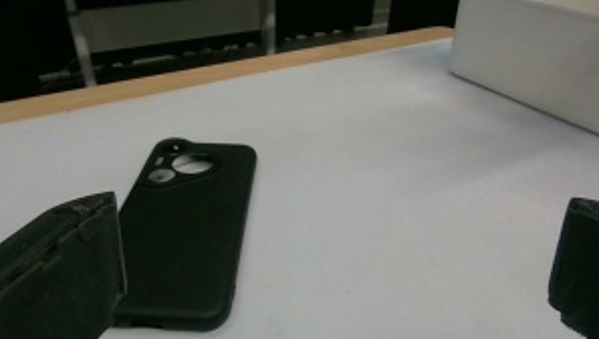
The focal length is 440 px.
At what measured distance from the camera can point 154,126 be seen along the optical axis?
0.375m

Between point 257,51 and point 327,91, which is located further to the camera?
point 257,51

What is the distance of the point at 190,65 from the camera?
2.147 meters

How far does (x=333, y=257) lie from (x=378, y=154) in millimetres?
126

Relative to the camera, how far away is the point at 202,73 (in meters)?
0.529

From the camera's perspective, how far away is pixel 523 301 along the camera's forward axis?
0.228 m

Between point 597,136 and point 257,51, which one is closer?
point 597,136

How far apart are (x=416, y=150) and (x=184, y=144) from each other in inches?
7.21

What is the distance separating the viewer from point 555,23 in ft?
1.272

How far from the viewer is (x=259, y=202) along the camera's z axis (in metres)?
0.291

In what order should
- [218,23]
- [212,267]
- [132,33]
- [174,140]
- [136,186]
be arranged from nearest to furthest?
[212,267], [136,186], [174,140], [132,33], [218,23]

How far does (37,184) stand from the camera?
0.297m

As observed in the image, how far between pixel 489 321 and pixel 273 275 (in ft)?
0.372

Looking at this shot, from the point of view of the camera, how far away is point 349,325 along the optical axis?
0.211m

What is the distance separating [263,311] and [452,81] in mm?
368

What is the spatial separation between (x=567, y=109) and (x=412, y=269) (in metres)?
0.265

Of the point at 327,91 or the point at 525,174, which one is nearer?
the point at 525,174

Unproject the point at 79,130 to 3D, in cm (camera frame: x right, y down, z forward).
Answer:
(-18.3, -3.2, 36.5)

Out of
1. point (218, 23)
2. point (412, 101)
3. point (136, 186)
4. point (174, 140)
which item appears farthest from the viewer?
point (218, 23)

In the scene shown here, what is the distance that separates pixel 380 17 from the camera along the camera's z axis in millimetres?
2751

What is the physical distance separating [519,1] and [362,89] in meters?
0.162

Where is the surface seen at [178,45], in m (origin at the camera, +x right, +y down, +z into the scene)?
(-0.592, -0.603, 2.172)

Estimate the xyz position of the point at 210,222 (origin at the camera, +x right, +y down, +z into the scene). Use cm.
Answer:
(-5.2, 3.2, 25.7)
